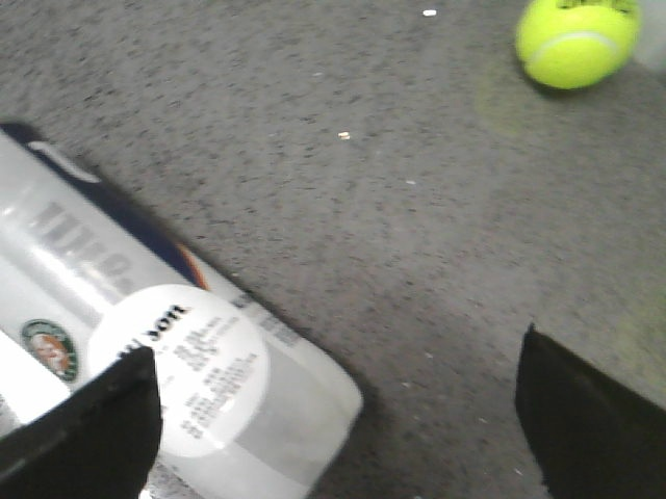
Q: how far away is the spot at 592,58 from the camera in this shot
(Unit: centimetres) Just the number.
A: 30.5
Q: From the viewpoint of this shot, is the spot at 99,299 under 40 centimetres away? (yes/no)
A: yes
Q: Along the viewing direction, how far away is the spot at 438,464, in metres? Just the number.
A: 0.263
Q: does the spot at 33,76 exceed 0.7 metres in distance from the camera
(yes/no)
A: no
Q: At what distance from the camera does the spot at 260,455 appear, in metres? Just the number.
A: 0.190
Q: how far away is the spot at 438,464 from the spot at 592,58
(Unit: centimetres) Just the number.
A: 24.6
